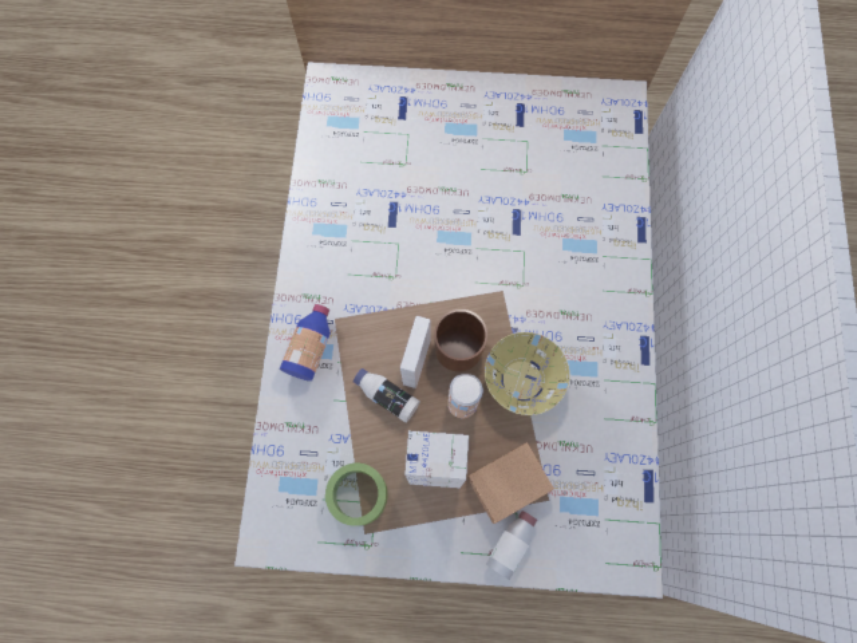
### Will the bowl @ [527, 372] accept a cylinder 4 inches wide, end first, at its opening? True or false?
true

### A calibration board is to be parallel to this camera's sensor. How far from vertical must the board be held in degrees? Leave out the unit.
73

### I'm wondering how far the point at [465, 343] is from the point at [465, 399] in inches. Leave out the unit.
7

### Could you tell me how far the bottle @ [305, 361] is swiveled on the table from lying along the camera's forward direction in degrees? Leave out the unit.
19

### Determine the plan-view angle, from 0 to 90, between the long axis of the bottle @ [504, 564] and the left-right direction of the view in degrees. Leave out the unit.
58

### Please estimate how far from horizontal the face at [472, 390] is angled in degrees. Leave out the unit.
1

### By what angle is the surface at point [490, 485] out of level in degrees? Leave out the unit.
0

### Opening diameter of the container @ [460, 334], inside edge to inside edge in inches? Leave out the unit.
3

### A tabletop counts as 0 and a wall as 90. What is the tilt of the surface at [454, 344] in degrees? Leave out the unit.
0

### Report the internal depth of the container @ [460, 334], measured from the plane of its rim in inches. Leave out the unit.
3

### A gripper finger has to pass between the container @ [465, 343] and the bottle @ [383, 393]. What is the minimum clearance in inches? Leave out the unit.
3

